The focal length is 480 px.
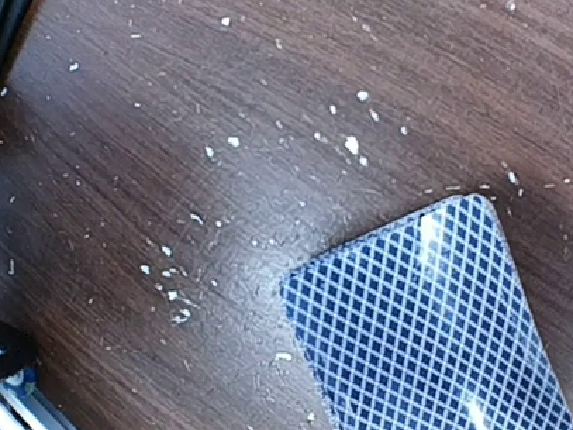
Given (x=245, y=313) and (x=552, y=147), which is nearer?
(x=552, y=147)

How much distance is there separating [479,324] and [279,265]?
6.9cm

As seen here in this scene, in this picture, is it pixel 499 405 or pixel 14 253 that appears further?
pixel 14 253

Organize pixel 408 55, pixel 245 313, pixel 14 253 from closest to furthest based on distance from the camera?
1. pixel 408 55
2. pixel 245 313
3. pixel 14 253

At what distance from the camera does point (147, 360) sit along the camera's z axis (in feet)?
0.601

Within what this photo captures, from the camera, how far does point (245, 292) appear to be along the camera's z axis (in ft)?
0.535

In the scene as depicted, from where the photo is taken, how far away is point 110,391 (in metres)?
0.194

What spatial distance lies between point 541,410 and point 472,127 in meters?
0.082

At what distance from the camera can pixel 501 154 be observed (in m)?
0.129

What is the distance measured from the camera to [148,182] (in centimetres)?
17.1

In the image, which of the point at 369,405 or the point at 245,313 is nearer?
the point at 369,405

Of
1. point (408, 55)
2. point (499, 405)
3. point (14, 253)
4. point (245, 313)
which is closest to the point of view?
point (499, 405)

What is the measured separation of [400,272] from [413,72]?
6.0 centimetres

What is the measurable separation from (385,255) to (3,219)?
18.5 cm

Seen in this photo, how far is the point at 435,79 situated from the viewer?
0.435 ft

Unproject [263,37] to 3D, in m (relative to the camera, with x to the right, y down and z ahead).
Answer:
(-0.008, -0.058, 0.149)

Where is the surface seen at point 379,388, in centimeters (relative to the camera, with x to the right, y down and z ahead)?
(2.4, 4.6, 11.9)

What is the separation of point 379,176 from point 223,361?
88mm

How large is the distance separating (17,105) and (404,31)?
17.1 cm

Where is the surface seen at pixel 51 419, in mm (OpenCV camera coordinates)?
(-125, 106, 215)

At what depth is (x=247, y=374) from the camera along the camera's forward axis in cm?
16.7

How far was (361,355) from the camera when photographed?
120 millimetres

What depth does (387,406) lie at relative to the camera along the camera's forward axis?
11.8 centimetres
